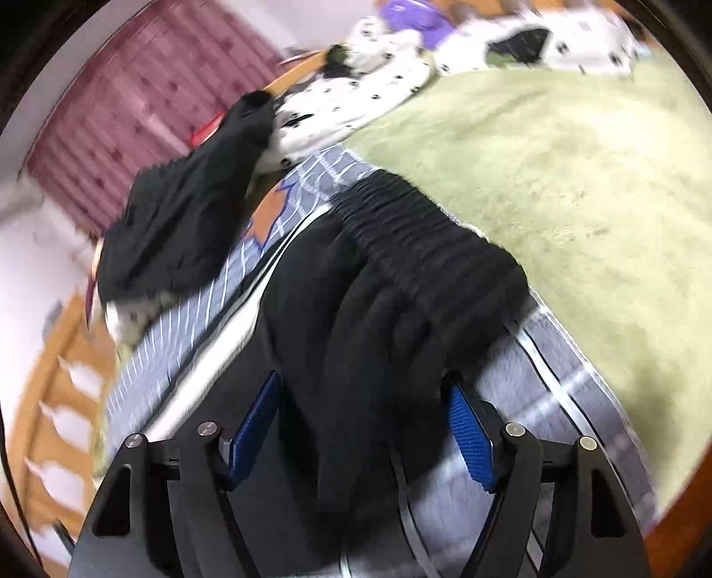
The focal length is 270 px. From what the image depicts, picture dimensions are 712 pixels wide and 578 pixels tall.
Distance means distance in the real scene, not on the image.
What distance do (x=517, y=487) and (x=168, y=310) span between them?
2.155ft

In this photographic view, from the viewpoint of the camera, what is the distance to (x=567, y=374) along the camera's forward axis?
0.299 feet

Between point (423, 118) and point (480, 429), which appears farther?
point (423, 118)

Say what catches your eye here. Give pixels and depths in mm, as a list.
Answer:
- waistband (427,249): 127 mm

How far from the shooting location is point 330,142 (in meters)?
0.520

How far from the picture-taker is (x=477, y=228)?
0.167 metres

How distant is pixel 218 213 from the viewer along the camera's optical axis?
43.1 centimetres

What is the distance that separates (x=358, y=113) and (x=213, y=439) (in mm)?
646

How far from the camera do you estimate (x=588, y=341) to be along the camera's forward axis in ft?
0.302

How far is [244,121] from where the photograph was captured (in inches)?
18.76

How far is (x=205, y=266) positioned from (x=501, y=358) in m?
0.469

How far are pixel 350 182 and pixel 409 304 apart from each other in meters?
0.209

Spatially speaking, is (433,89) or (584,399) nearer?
(584,399)

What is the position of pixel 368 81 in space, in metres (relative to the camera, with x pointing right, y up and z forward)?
(0.021, 0.635, 0.597)

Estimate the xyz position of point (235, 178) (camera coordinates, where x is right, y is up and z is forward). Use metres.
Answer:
(-0.241, 0.240, 0.447)

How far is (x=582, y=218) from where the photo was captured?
0.122m

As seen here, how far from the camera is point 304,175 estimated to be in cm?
40.0

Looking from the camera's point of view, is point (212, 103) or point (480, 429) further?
point (212, 103)
